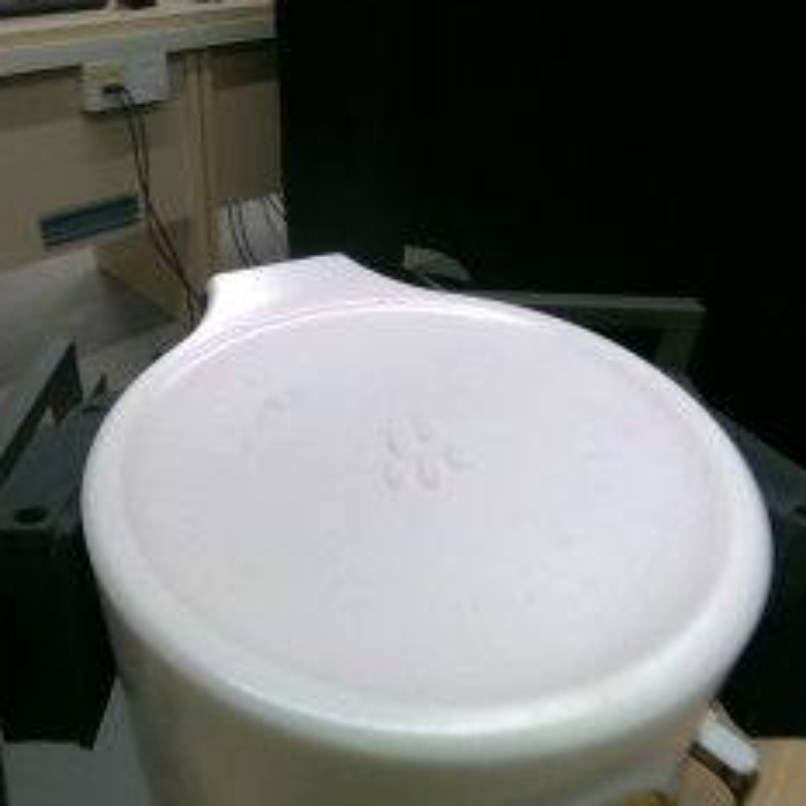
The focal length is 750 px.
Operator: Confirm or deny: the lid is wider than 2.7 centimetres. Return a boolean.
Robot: true
